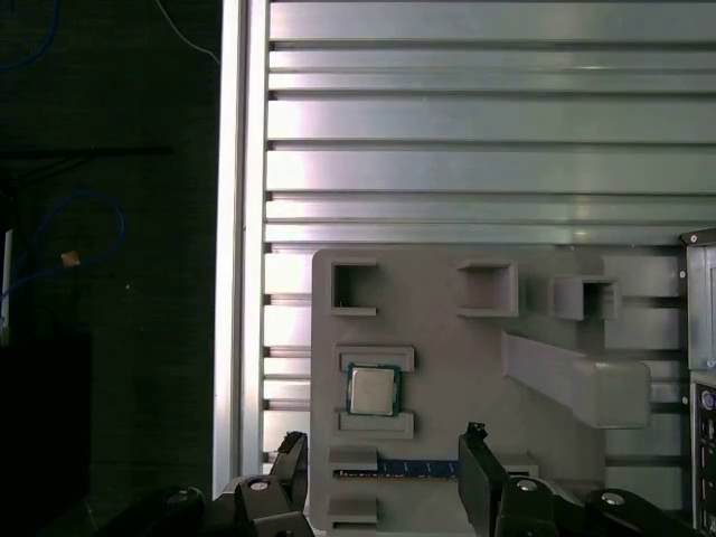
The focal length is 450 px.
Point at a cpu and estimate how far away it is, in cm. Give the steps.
Pixel: (373, 389)
Endpoints: (348, 389), (399, 391)
Span in pixels = √((399 - 348)² + (391 - 389)²) = 51 px
Physical span ≈ 3.7 cm
Distance from the camera = focal length × physical span / span in pixels = 450 × 3.7 / 51 = 32.6 cm
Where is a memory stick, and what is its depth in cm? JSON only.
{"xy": [416, 469], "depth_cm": 31.2}
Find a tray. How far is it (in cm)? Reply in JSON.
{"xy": [448, 335], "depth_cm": 33.0}
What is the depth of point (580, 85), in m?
0.342
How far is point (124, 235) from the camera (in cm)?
122.6
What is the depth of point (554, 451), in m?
0.325
